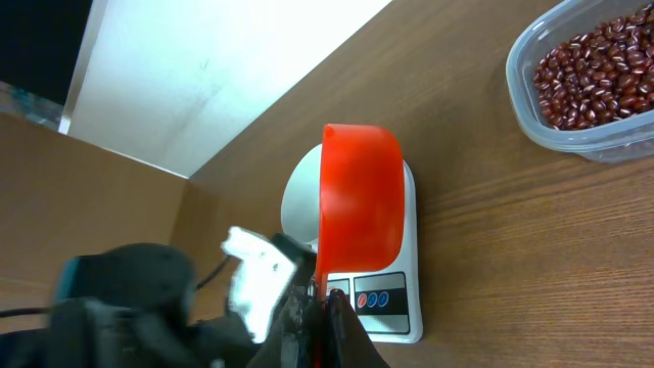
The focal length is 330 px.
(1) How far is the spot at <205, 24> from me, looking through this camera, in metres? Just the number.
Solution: 0.619
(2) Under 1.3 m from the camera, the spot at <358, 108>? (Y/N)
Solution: Y
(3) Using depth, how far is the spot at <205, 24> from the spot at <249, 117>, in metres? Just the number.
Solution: 0.258
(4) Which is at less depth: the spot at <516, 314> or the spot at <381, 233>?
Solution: spot at <381, 233>
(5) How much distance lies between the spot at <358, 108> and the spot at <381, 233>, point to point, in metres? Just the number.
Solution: 0.437
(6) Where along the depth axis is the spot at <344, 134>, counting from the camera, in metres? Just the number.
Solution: 0.107
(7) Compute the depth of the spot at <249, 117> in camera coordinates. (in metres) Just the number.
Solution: 0.839
